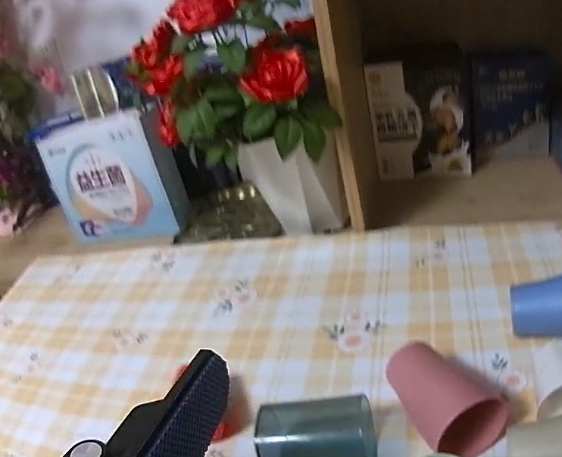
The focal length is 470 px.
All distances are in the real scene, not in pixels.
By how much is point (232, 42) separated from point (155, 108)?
35.0 centimetres

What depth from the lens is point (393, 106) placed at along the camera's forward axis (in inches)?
30.50

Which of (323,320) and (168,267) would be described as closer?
(323,320)

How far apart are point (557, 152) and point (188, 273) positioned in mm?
684

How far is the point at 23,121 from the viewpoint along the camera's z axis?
1.174 metres

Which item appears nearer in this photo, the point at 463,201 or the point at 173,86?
the point at 173,86

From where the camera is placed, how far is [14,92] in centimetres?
106.5

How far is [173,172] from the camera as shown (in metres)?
0.882

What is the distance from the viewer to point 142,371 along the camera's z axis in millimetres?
548

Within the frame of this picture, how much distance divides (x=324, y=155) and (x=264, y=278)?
193 millimetres

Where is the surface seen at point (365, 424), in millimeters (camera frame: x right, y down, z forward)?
(63, 160, 353)

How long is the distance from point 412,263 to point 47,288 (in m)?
0.643

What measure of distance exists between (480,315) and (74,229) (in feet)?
2.724

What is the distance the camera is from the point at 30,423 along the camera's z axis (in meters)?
0.509

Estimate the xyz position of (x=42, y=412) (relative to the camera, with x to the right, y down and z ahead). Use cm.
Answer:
(-32.5, 23.0, 52.3)

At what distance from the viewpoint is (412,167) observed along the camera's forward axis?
82.7 centimetres

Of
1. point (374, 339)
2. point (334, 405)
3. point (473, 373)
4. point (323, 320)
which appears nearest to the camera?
point (334, 405)

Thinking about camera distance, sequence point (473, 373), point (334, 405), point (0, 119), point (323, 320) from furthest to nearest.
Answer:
point (0, 119)
point (323, 320)
point (473, 373)
point (334, 405)

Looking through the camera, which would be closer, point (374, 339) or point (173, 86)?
point (374, 339)

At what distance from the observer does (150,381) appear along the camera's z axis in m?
0.529

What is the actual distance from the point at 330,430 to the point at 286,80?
1.246ft

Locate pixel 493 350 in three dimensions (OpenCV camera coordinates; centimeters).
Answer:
(21.4, 12.8, 43.5)

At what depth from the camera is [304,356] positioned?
50.6cm
